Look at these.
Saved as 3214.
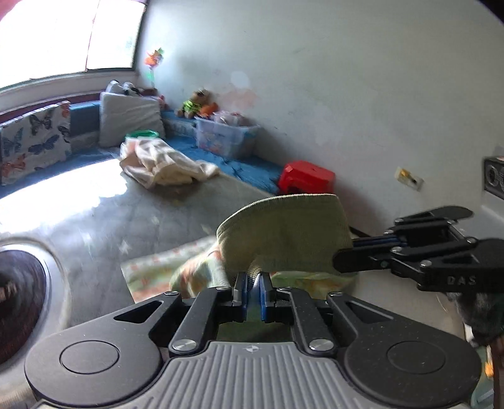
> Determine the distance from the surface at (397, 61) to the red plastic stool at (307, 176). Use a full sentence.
The red plastic stool at (307, 176) lies at a distance from the surface at (397, 61) of about 99.6 centimetres.
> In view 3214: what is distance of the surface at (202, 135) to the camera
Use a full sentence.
The depth of the surface at (202, 135) is 165.3 centimetres.
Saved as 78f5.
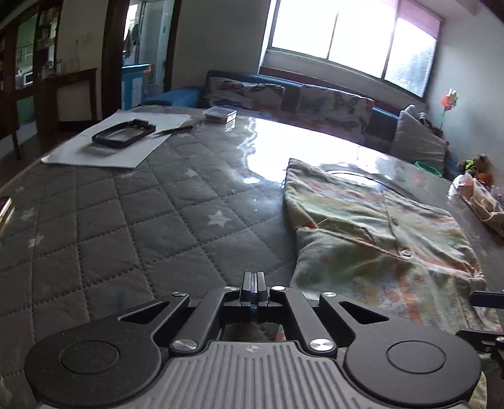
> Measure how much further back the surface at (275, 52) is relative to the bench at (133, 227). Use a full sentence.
The depth of the surface at (275, 52) exceeds that of the bench at (133, 227) by 180.6 centimetres.
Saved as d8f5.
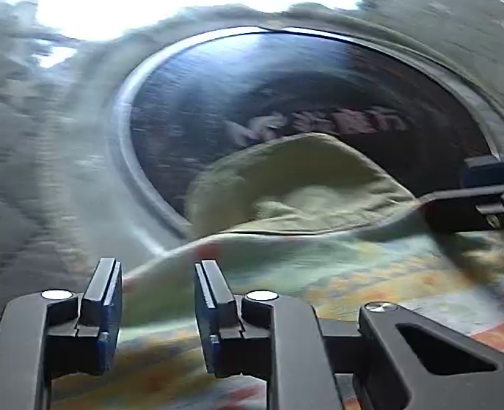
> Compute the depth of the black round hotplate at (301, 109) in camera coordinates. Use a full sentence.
The black round hotplate at (301, 109) appears at a camera distance of 32.9 centimetres.
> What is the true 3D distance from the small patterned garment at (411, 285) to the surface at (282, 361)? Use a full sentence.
distance from the small patterned garment at (411, 285) to the surface at (282, 361) is roughly 14.3 centimetres
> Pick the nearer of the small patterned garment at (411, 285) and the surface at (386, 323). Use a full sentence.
The small patterned garment at (411, 285) and the surface at (386, 323) differ in depth, and the closer of them is the surface at (386, 323).
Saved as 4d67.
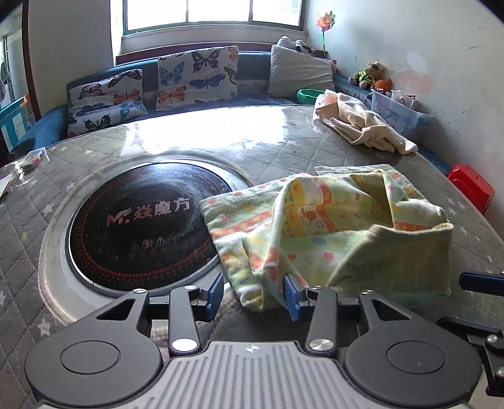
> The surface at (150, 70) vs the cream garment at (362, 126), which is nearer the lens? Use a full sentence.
Checking the surface at (150, 70) against the cream garment at (362, 126), the one with less depth is the cream garment at (362, 126).
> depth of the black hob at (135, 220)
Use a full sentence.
Looking through the camera, the black hob at (135, 220) is about 25.9 centimetres away.
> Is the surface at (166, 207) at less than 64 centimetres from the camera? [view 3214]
yes
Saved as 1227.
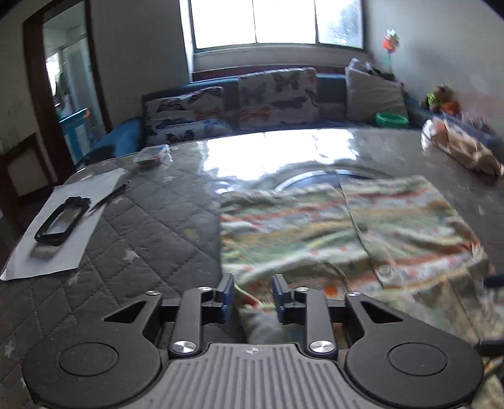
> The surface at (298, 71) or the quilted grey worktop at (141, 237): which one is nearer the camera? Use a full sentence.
Between the surface at (298, 71) and the quilted grey worktop at (141, 237), the one closer to the camera is the quilted grey worktop at (141, 237).
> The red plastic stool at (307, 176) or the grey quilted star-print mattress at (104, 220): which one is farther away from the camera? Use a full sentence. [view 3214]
Of the red plastic stool at (307, 176) and the grey quilted star-print mattress at (104, 220), the one with the larger depth is the red plastic stool.
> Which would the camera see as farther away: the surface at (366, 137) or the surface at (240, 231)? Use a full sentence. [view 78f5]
Of the surface at (366, 137) and the surface at (240, 231), the one with the larger depth is the surface at (366, 137).
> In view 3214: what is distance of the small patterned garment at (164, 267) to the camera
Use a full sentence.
The small patterned garment at (164, 267) has a depth from the camera of 29.2 centimetres.
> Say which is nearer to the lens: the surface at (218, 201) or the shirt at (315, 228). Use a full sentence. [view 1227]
Of the two, the surface at (218, 201) and the shirt at (315, 228), the one nearest the camera is the shirt at (315, 228).
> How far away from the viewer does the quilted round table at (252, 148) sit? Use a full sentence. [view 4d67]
The scene depth at the quilted round table at (252, 148) is 38.8 centimetres.
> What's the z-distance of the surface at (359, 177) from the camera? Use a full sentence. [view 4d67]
From the lens, the surface at (359, 177) is about 26.5 centimetres away.
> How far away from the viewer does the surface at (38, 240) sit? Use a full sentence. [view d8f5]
By my estimate, the surface at (38, 240) is 22.9 centimetres from the camera.
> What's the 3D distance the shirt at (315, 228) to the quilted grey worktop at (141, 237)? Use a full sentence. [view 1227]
The actual distance between the shirt at (315, 228) and the quilted grey worktop at (141, 237) is close to 21.7 centimetres.
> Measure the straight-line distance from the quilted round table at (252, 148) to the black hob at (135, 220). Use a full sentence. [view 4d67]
As the crow flies, the quilted round table at (252, 148) to the black hob at (135, 220) is 22.7 centimetres.
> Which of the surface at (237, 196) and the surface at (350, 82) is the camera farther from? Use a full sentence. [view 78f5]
Given the surface at (237, 196) and the surface at (350, 82), the farther one from the lens is the surface at (350, 82).
